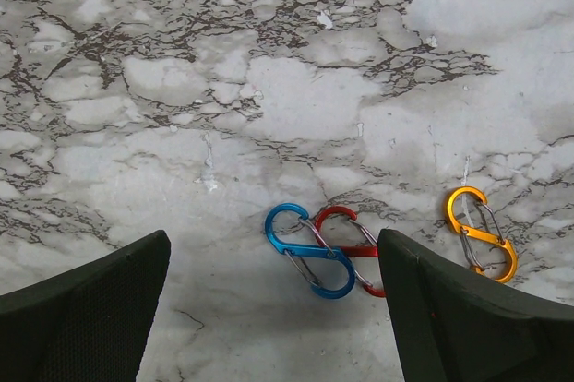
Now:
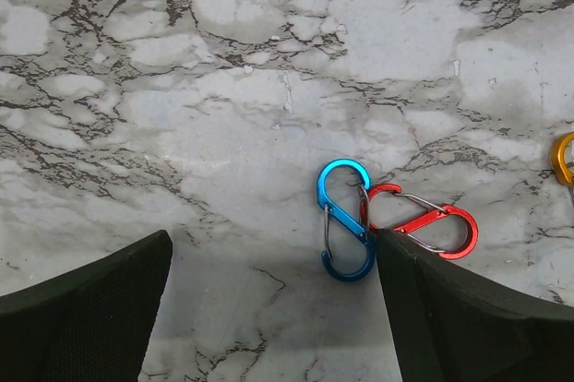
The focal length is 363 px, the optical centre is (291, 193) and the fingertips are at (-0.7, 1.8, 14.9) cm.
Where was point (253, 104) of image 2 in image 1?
[177, 160]
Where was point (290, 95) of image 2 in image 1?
[210, 152]
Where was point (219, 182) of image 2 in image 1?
[144, 230]
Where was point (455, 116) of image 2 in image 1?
[359, 172]
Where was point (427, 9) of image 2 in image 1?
[334, 78]
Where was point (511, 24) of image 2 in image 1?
[407, 93]
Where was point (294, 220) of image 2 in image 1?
[213, 266]
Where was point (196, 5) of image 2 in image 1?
[127, 71]
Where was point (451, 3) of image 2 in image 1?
[355, 73]
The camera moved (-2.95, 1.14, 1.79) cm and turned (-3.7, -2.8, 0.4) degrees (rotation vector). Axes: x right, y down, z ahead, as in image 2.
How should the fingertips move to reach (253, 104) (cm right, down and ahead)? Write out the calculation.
In image 1: (177, 160)
Lens distortion: small
With the camera's turn undone = (177, 160) rotated by (3.7, 2.8, -0.4) degrees = (195, 138)
Disparity in x = 195 - 253 = -58 px
Pixels from centre = 195 - 291 = -96 px
Depth = (focal length · move right - pixels from centre · move ahead) / disparity = (363 · (-2.95) - (-96) · 1.79) / (-58) = (-1070.85 - (-171.84)) / (-58) = -899.01 / (-58) = 15.5 cm
Right of the camera = (x - centre x) · depth / focal length = (253 - 291) · 15.5 / 363 = -1.6 cm
Down from the camera = (y - centre y) · depth / focal length = (104 - 193) · 15.5 / 363 = -3.8 cm
Offset = (right, down, depth) - fingertips = (-1.6, -3.8, 15.5) - (-0.7, 1.8, 14.9) = (-0.9, -5.6, 0.6) cm
Between the fingers? no
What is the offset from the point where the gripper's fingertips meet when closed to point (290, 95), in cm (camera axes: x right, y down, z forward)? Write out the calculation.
In image 1: (210, 152)
Lens distortion: small
With the camera's turn undone = (210, 152) rotated by (3.7, 2.8, -0.4) degrees = (227, 129)
Disparity in x = 227 - 290 = -63 px
Pixels from centre = 227 - 291 = -64 px
Depth = (focal length · move right - pixels from centre · move ahead) / disparity = (363 · (-2.95) - (-64) · 1.79) / (-63) = (-1070.85 - (-114.56)) / (-63) = -956.29 / (-63) = 15.2 cm
Right of the camera = (x - centre x) · depth / focal length = (290 - 291) · 15.2 / 363 = 0.0 cm
Down from the camera = (y - centre y) · depth / focal length = (95 - 193) · 15.2 / 363 = -4.1 cm
Offset = (right, down, depth) - fingertips = (0.0, -4.1, 15.2) - (-0.7, 1.8, 14.9) = (0.7, -5.9, 0.3) cm
Between the fingers? no
